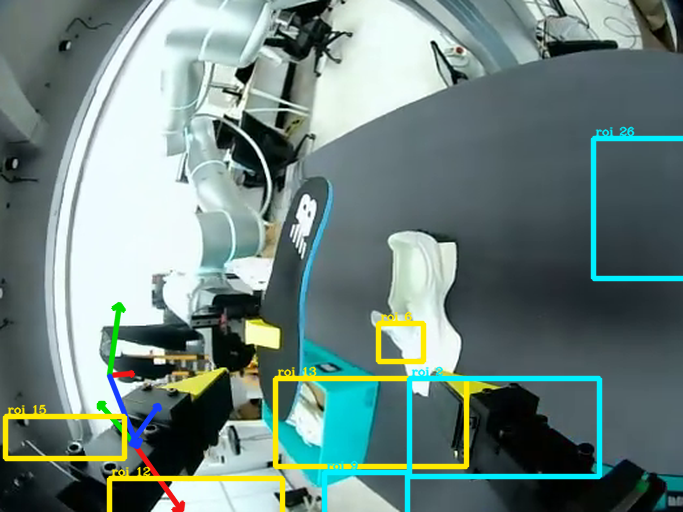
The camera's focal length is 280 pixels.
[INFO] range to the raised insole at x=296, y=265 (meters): 0.255
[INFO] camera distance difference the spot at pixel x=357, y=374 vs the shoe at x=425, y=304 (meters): 0.192
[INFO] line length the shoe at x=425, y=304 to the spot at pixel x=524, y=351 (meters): 0.181
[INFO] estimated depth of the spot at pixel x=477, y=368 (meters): 0.396
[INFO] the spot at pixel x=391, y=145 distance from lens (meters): 0.630
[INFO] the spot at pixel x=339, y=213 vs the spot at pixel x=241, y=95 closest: spot at pixel x=339, y=213
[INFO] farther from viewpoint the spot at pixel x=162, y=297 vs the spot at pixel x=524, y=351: spot at pixel x=162, y=297
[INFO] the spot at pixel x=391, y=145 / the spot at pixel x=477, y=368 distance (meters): 0.524
